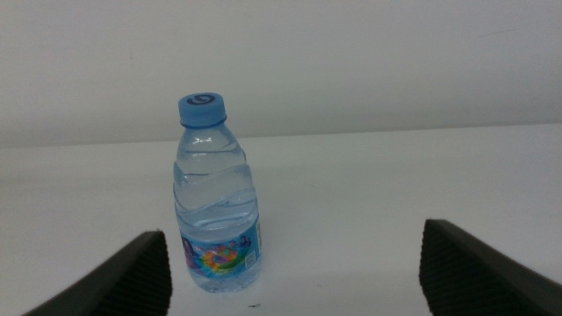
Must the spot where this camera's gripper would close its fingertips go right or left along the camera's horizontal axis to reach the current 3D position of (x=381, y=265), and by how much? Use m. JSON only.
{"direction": "right", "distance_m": 0.087}

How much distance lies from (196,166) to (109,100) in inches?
15.92

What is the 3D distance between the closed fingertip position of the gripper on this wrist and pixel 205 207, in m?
0.180

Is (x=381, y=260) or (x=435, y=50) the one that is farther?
(x=435, y=50)

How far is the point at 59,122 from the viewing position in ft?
2.088

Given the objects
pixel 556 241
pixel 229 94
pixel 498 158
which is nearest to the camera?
pixel 556 241

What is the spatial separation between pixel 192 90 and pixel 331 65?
0.216 metres

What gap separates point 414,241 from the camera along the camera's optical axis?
37.7cm

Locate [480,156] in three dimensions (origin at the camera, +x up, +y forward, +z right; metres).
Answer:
(0.004, 0.517, 0.266)

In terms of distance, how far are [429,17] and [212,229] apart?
0.460 m

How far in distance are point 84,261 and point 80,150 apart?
0.257 metres

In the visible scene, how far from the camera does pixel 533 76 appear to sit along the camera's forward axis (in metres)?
0.610

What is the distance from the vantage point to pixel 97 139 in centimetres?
65.0

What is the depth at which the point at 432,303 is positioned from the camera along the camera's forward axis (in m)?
0.108

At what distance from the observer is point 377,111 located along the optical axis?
0.634 m

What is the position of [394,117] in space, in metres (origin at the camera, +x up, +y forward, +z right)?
(0.069, 0.639, 0.192)

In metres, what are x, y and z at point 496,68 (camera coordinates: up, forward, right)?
(0.139, 0.603, 0.335)

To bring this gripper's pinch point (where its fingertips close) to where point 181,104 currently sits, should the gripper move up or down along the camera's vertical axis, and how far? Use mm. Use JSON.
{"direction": "up", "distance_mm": 72}

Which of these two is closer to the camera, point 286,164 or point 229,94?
point 286,164

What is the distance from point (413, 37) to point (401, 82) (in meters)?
0.068

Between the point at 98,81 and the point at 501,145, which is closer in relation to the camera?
the point at 501,145

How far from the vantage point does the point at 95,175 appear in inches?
20.24

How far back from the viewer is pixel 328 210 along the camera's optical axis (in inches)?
16.70

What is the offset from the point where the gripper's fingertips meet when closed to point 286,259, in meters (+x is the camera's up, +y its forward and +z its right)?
(-0.059, 0.243, 0.003)

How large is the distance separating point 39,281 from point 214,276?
0.534ft

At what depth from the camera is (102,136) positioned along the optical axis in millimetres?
649

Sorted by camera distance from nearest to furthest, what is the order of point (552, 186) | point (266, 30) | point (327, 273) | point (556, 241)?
point (327, 273) → point (556, 241) → point (552, 186) → point (266, 30)
